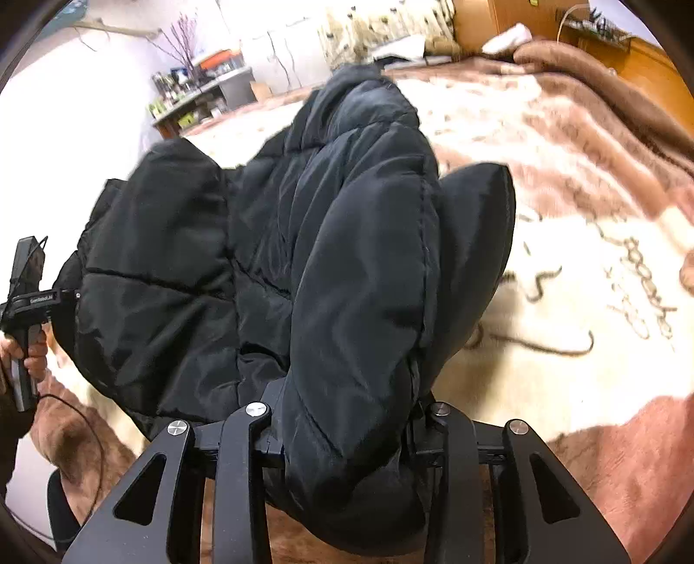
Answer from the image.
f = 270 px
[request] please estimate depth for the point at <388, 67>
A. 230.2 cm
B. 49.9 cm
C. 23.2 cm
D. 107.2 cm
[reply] D. 107.2 cm
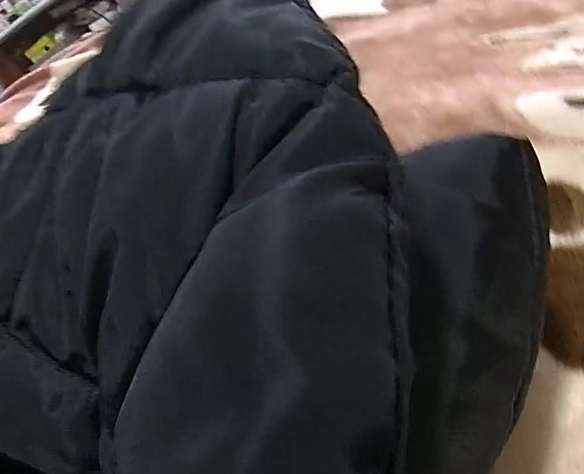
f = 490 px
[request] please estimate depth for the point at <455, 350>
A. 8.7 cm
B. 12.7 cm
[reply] A. 8.7 cm
